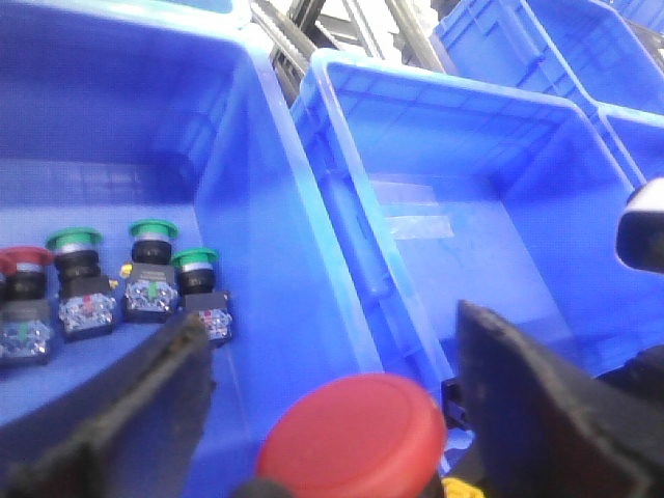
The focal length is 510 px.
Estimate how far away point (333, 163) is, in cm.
39.4
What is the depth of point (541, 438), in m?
0.08
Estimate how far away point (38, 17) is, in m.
0.31
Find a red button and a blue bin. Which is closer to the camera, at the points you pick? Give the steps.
Red button: at (365, 436), depth ≈ 9.9 cm
Blue bin: at (137, 114), depth ≈ 41.1 cm
Compare the depths: 9.9 < 41.1
Closer to the camera: red button
